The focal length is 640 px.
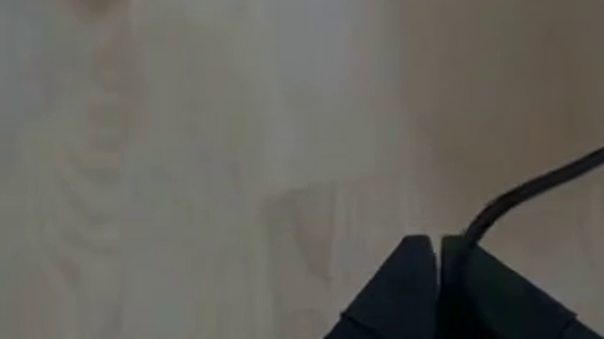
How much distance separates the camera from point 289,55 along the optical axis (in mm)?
201

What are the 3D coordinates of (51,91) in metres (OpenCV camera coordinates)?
(-0.084, -0.027, 0.227)

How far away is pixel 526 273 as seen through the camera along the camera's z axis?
0.480 ft

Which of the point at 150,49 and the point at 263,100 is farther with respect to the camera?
the point at 150,49

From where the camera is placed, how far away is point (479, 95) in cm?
17.3

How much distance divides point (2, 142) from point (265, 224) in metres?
0.103

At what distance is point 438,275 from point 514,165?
82 mm

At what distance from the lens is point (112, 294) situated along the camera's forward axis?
18.1 centimetres

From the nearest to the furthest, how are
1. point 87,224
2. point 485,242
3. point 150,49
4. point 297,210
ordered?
point 485,242 < point 297,210 < point 87,224 < point 150,49

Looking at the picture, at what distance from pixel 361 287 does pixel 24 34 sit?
0.165m

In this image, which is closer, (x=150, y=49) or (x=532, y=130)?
(x=532, y=130)

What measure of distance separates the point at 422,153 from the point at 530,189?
0.099 ft

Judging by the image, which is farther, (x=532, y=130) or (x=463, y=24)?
(x=463, y=24)

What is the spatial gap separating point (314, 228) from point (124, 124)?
0.252 ft

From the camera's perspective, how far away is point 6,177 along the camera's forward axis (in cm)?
21.4

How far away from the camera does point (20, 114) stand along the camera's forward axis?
22.6cm

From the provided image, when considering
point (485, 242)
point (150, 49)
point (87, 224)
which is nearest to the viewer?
point (485, 242)

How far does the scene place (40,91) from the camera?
0.229 m

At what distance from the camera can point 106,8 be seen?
0.238m

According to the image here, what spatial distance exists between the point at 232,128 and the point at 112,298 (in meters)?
0.058

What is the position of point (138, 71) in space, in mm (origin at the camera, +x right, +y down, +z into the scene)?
(-53, -33, 218)

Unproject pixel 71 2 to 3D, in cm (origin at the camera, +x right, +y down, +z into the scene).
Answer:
(-8.5, -6.2, 24.6)

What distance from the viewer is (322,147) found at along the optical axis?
18.1 centimetres
